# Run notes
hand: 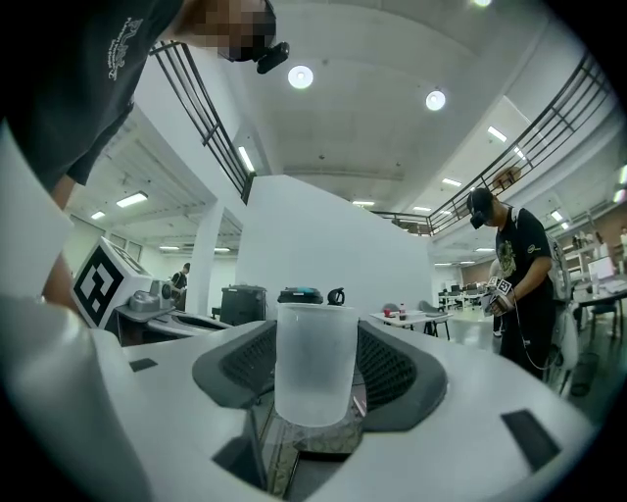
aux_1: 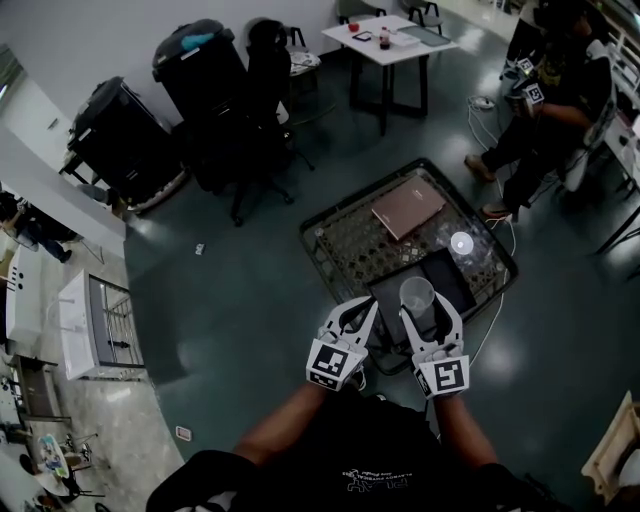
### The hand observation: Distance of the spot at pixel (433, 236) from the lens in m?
Looks like 4.14 m.

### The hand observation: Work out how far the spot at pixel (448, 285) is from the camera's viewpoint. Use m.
The depth is 5.33 m.

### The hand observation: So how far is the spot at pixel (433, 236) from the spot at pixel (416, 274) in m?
About 2.51 m apart.

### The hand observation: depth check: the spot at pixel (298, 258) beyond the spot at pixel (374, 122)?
no

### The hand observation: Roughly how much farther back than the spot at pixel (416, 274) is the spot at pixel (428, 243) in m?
1.71 m behind.

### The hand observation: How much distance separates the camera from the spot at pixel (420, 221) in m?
The depth is 4.84 m.

